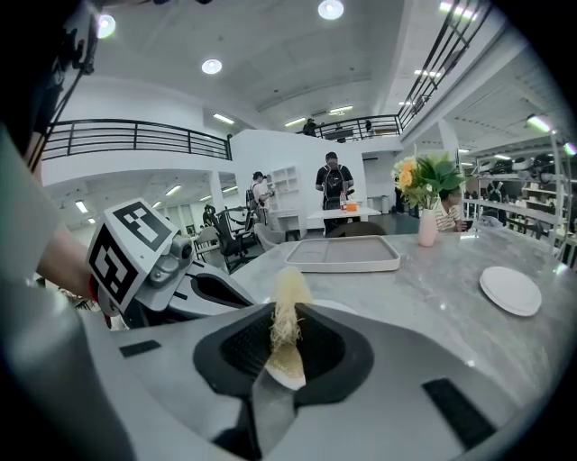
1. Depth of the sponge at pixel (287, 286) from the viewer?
12.3 centimeters.
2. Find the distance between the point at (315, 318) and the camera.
7.4 centimeters.
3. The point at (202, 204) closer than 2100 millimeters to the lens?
No.
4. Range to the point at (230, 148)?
384.6 centimeters.
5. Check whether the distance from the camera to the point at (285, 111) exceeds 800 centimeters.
No.
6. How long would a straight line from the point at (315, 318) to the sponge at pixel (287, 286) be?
5.2 centimeters.
